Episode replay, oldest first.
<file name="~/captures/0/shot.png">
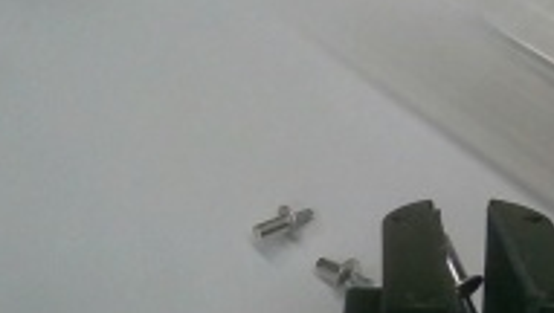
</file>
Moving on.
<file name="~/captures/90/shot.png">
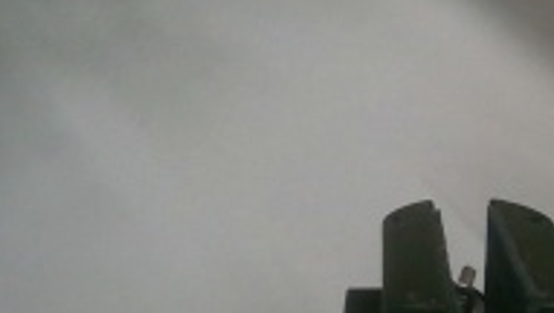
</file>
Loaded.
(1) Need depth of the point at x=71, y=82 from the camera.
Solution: Depth: 269 millimetres.
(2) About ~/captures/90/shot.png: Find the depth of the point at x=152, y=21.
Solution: I'd estimate 279 millimetres.
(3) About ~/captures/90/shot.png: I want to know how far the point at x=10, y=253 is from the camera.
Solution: Close to 228 millimetres.
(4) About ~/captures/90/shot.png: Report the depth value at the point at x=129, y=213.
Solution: Somewhere near 226 millimetres.
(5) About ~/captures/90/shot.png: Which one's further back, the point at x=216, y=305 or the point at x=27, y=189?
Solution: Farther: the point at x=27, y=189
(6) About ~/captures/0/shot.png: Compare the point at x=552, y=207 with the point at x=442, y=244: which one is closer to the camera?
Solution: The point at x=442, y=244, I think.
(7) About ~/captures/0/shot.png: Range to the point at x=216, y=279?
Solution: It's 173 millimetres away.
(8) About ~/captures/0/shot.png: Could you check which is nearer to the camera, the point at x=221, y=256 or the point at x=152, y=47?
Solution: The point at x=221, y=256 sits closer.
